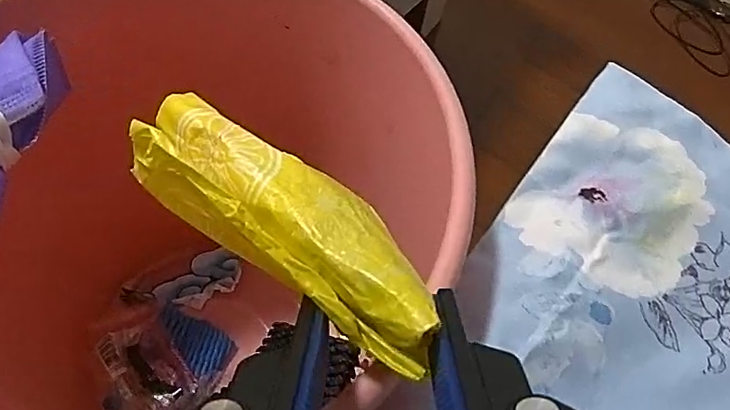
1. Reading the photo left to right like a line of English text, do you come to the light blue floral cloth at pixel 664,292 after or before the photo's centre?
after
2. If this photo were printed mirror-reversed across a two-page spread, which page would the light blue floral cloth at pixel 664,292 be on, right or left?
left
